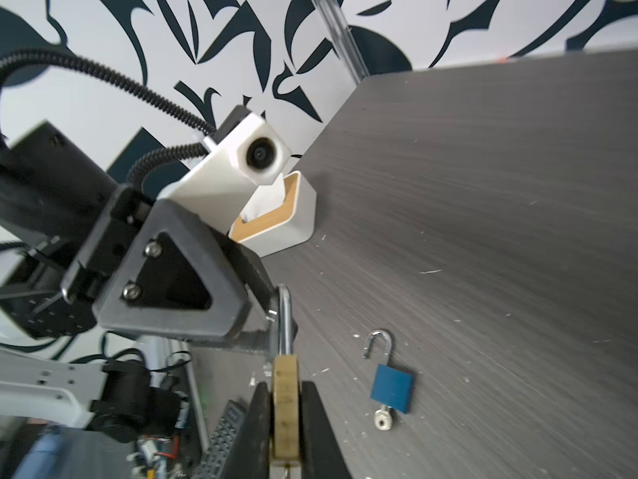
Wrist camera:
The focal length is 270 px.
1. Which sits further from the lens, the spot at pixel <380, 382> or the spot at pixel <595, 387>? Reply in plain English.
It's the spot at pixel <380, 382>.
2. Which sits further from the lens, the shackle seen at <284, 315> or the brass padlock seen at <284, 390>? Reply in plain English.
It's the shackle.
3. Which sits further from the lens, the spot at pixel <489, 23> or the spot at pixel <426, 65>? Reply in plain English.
It's the spot at pixel <426, 65>.
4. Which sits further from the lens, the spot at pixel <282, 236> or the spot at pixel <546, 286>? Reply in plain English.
It's the spot at pixel <282, 236>.
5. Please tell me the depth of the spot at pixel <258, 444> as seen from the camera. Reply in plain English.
Looks like 6.4cm.
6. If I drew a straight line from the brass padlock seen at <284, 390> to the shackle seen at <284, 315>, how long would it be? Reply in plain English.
approx 4.7cm
